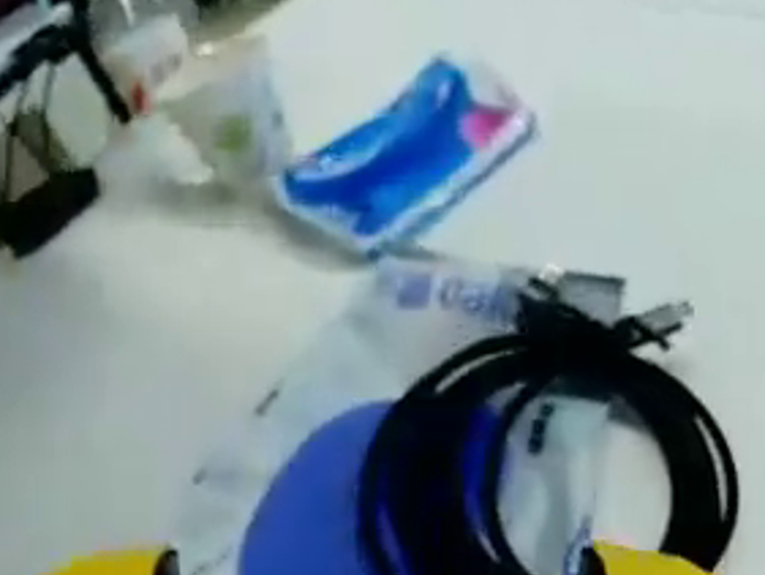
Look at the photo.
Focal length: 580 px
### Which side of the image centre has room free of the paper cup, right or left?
right

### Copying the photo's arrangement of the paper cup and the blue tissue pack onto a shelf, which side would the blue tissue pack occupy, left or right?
right

